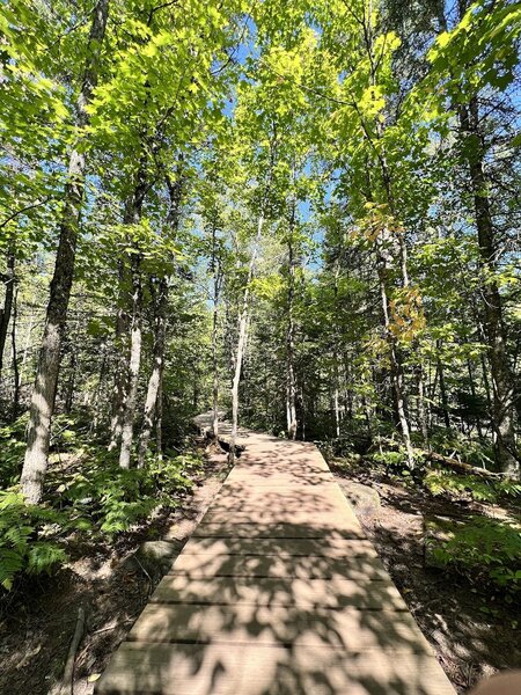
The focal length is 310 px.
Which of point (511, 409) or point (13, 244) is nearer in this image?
point (13, 244)

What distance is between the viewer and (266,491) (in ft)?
18.6

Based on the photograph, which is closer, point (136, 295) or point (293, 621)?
point (293, 621)

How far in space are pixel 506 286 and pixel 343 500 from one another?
7504mm

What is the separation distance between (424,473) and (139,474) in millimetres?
5805

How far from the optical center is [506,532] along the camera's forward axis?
377cm

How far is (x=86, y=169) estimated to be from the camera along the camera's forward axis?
5789 millimetres

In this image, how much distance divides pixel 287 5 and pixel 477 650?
13.5 meters

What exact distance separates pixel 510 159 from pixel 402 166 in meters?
2.26

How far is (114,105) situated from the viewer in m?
4.72

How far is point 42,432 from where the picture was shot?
468 centimetres

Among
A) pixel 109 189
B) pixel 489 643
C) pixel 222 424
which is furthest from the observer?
pixel 222 424

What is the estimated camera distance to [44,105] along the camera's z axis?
403cm

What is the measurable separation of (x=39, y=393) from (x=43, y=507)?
5.35 feet

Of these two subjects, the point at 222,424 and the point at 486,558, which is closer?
the point at 486,558

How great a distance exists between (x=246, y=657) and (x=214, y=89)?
775 centimetres

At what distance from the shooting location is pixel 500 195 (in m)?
8.55

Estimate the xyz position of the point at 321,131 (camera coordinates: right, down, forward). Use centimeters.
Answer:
(168, -596, 856)

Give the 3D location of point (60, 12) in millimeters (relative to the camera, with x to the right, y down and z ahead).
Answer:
(-4180, -7015, 6496)

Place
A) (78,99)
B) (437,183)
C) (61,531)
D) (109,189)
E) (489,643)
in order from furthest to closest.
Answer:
(437,183) > (109,189) > (78,99) > (61,531) > (489,643)

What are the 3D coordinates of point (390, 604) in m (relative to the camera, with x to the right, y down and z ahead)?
(1.16, 2.28, 2.76)

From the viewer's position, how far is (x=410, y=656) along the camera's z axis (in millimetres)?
2244

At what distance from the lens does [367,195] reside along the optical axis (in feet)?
23.4
